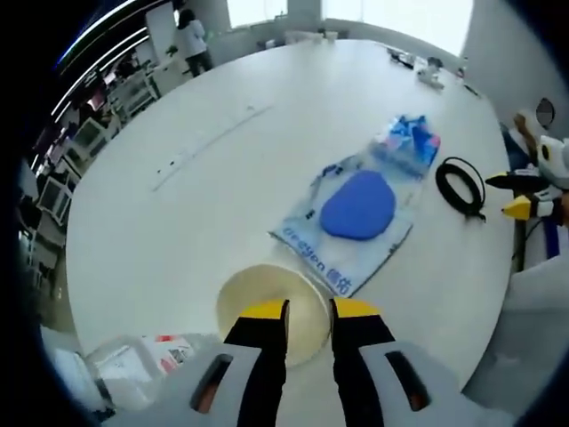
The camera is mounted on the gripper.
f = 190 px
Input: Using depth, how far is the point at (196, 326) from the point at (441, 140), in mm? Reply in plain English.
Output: The distance is about 531 mm.
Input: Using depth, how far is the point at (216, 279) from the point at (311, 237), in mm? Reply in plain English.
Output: The distance is about 119 mm.
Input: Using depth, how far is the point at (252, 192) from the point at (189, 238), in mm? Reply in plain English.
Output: The distance is about 106 mm.
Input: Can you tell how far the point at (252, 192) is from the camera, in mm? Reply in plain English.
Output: Around 243 mm.
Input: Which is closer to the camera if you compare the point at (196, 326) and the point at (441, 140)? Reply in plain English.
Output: That would be the point at (196, 326).
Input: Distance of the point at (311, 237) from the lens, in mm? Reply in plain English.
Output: It's 200 mm away.
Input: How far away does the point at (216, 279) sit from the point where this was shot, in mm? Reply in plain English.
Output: I'd estimate 191 mm.
